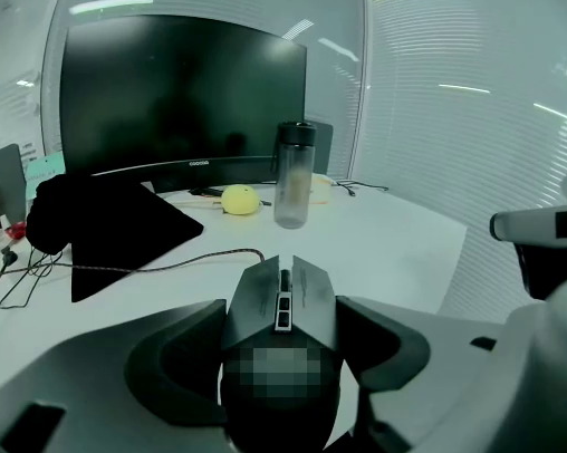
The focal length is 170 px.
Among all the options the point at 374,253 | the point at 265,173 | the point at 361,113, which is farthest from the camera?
the point at 361,113

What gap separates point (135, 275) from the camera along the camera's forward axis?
187 millimetres

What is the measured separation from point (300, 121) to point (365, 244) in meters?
0.39

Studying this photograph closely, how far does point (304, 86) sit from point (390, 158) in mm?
531

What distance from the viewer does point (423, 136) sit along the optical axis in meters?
0.53

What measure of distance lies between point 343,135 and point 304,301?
2.803 feet

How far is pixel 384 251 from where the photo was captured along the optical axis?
0.29 metres

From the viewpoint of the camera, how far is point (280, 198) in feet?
1.03

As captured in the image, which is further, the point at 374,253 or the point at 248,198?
the point at 248,198

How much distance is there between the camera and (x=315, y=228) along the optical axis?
35.4cm

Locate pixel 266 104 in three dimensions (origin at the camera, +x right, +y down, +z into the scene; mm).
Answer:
(-44, -312, 371)

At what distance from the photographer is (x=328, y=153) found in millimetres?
684

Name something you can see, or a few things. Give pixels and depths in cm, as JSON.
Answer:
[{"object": "computer mouse", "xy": [284, 305], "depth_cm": 9.8}]

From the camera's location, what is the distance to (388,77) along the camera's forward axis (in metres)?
0.55

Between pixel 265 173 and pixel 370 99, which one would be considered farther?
pixel 370 99

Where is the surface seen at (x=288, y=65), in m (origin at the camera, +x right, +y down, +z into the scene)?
(0.015, -0.437, 0.348)

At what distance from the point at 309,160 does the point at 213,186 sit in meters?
0.34

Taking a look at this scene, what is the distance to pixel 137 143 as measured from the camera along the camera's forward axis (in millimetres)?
258
